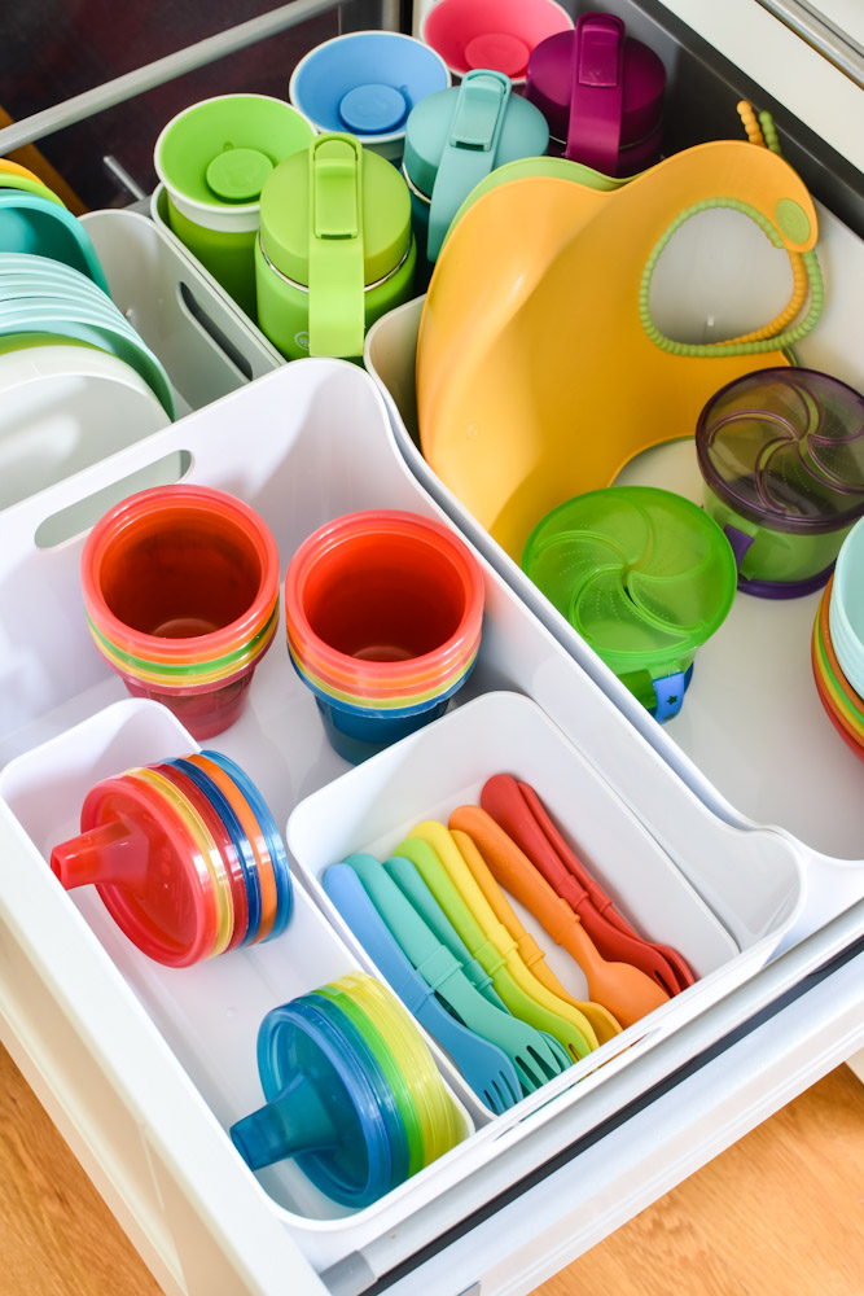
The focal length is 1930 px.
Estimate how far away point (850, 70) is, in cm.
84.7
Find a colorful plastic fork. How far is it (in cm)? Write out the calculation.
Position in the image: (422, 997)
Edges: (327, 870), (511, 1106)
Span in the image = sqrt((511 - 327)^2 + (1106 - 870)^2) = 299 px
True span ≈ 12.6 cm
Distance = focal length * true span / span in the image = 1930 * 12.6 / 299 = 81.3 cm
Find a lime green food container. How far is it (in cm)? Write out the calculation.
Position in the image: (636, 582)
Edges: (579, 497), (691, 673)
Span in the image = sqrt((691 - 579)^2 + (673 - 497)^2) = 209 px
True span ≈ 9.7 cm
Distance = focal length * true span / span in the image = 1930 * 9.7 / 209 = 89.6 cm
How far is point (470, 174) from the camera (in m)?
0.887
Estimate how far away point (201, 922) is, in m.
0.771
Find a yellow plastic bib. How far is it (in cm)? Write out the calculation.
Position in the image: (580, 331)
Edges: (437, 474), (763, 148)
Span in the image = sqrt((763 - 437)^2 + (474 - 148)^2) = 461 px
True span ≈ 21.9 cm
Distance = focal length * true span / span in the image = 1930 * 21.9 / 461 = 91.7 cm
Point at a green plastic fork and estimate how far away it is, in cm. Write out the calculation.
Position in the image: (456, 981)
Edges: (347, 857), (547, 1080)
Span in the image = sqrt((547 - 347)^2 + (1080 - 857)^2) = 300 px
True span ≈ 12.7 cm
Distance = focal length * true span / span in the image = 1930 * 12.7 / 300 = 81.7 cm
